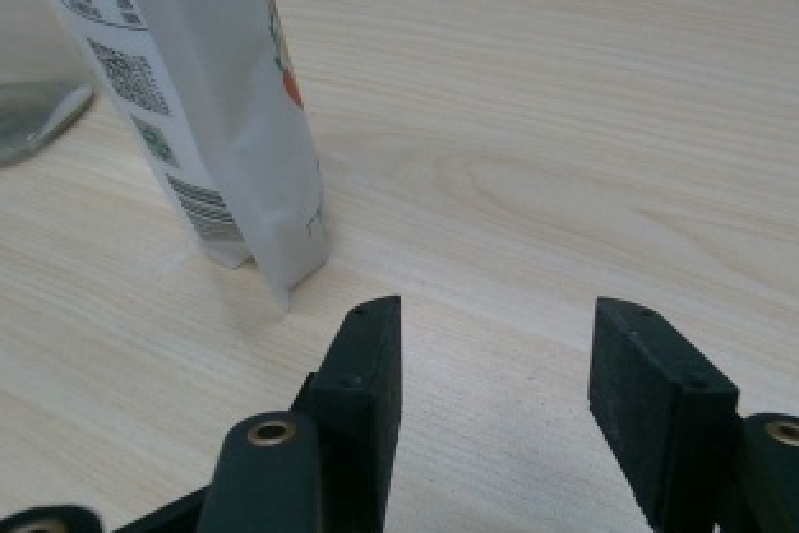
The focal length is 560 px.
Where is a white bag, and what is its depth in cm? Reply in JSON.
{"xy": [190, 57], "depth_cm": 11.7}
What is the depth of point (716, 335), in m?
0.17
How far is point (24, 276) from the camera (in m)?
0.19
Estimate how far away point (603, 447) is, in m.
0.15
